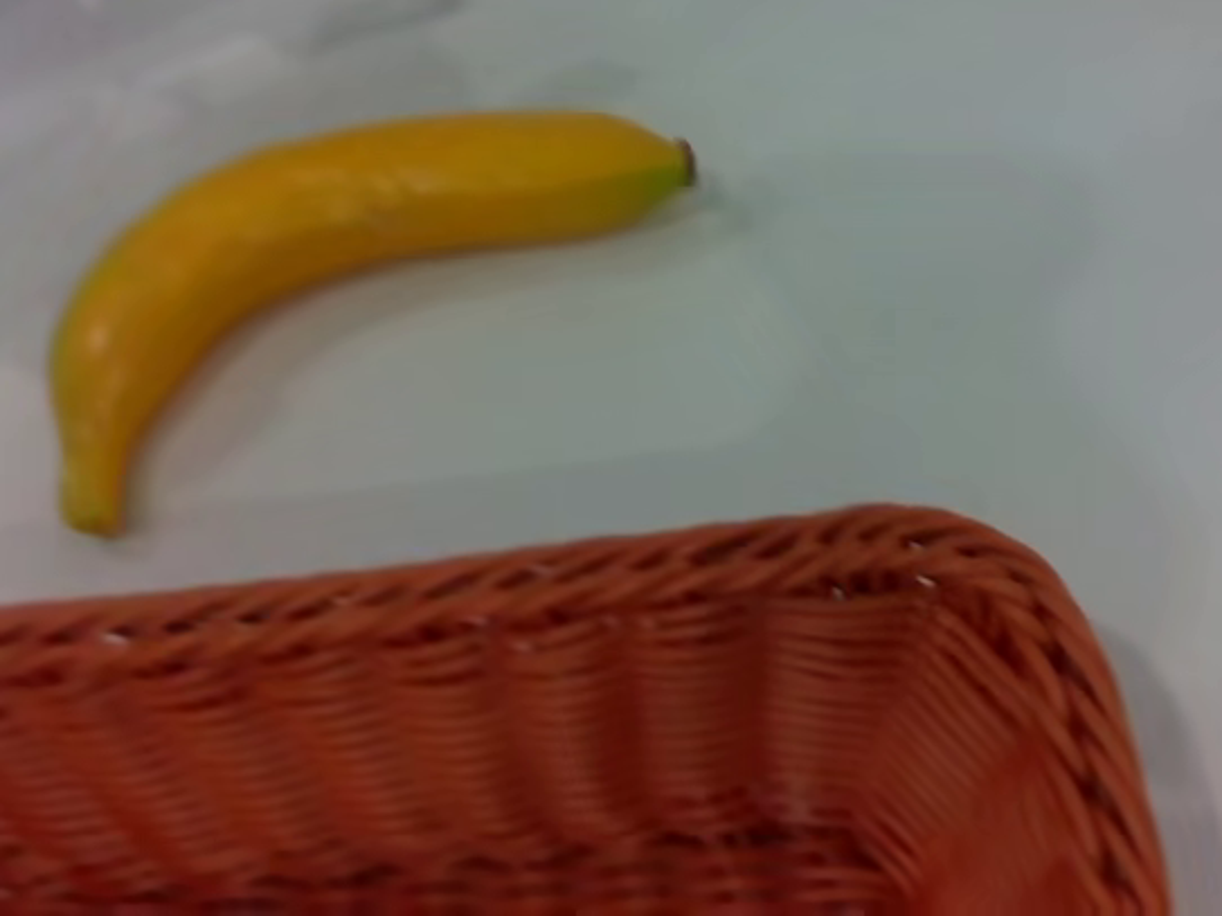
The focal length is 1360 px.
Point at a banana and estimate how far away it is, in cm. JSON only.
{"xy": [340, 208], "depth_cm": 36.5}
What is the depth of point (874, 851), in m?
0.300
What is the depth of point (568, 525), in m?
0.353
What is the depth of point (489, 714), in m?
0.268
